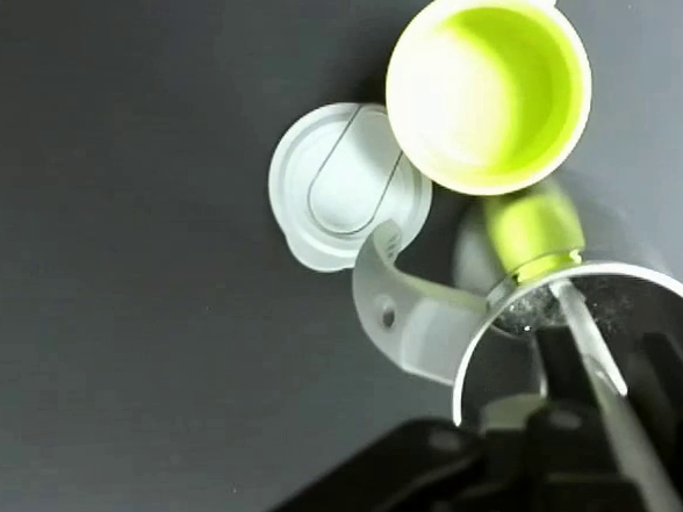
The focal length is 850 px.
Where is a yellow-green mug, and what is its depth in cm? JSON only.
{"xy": [487, 71], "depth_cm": 43.2}
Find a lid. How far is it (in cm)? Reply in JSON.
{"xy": [347, 185], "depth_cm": 44.9}
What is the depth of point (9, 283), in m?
0.478
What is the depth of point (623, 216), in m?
0.460
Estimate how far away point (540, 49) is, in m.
0.385
